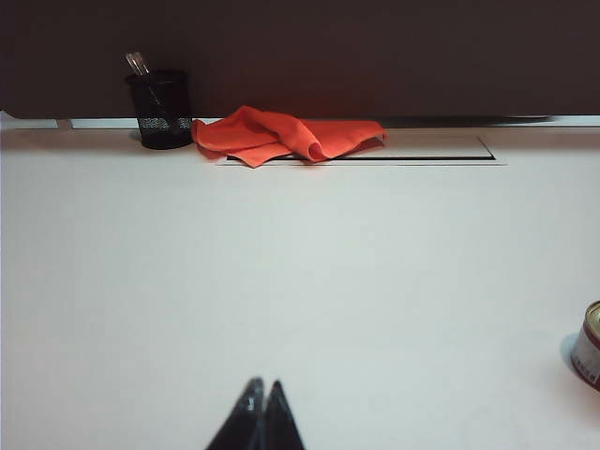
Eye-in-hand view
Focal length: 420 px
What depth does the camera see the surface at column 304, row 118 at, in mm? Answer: I'd estimate 719 millimetres.
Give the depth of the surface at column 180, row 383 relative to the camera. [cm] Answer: That's 29.0 centimetres.
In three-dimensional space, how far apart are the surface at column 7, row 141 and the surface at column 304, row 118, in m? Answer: My estimate is 0.509 metres.
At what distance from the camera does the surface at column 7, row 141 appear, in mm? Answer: It's 731 millimetres away.
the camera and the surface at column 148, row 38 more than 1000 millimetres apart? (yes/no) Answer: No
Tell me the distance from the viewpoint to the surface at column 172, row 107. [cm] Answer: I'd estimate 65.2 centimetres.
